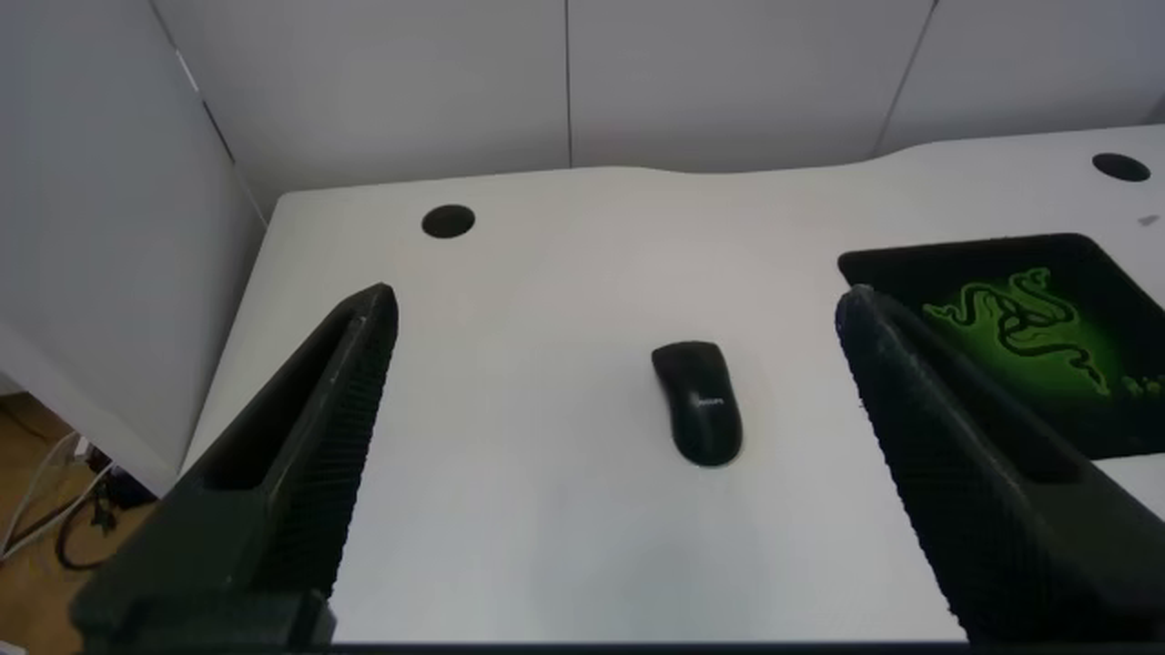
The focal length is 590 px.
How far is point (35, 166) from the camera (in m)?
0.362
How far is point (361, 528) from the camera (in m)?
0.421
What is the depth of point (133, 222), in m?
0.457
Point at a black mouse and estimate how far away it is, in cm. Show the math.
Pixel: (688, 361)
Edge pixels: (683, 342), (718, 465)
Span in the image = √((718 − 683)² + (465 − 342)²) = 128 px
Physical span ≈ 10.3 cm
Distance from the camera = focal length × physical span / span in the image = 590 × 10.3 / 128 = 47.5 cm
